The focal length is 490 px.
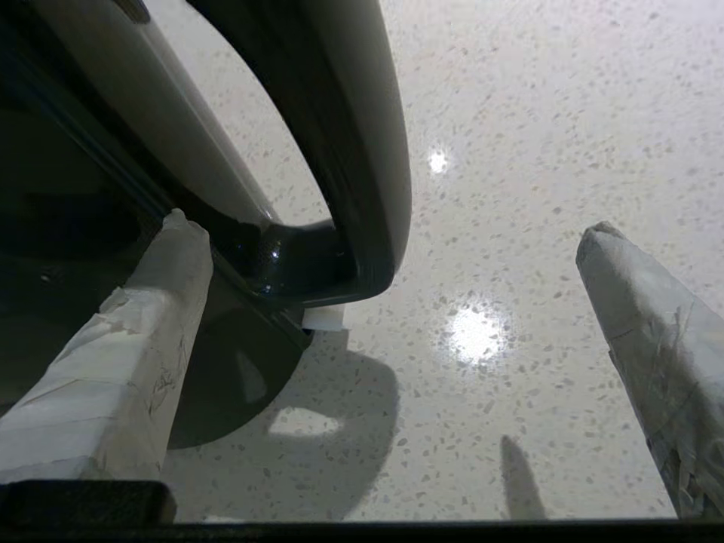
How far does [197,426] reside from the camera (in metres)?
0.205

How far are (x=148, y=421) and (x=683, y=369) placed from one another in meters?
0.088

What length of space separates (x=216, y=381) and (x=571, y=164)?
21.0cm

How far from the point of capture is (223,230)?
137mm

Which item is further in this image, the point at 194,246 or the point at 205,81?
the point at 205,81

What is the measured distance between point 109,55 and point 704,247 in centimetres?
25.4

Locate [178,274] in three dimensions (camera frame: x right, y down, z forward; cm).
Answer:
(-3.8, 0.1, 9.9)

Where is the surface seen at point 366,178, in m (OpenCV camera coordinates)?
(0.001, -0.021, 0.108)

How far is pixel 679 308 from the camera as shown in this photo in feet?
0.291

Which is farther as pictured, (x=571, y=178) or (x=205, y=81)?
(x=205, y=81)

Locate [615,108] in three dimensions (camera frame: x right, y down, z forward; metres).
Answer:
(0.141, -0.091, 0.271)

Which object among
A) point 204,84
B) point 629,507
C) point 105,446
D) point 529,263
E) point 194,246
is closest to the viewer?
point 105,446

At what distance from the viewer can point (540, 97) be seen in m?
0.283

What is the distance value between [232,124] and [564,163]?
20.4 centimetres

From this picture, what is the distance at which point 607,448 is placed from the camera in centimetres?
20.1

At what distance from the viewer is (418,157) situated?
0.279m

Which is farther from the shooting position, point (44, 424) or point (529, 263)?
point (529, 263)

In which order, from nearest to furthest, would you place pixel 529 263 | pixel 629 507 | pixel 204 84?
pixel 629 507 → pixel 529 263 → pixel 204 84

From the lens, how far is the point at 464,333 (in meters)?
0.232

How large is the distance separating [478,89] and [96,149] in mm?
247

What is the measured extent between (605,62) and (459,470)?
0.245 metres

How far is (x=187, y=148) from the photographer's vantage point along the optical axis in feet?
0.382

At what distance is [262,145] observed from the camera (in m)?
0.303
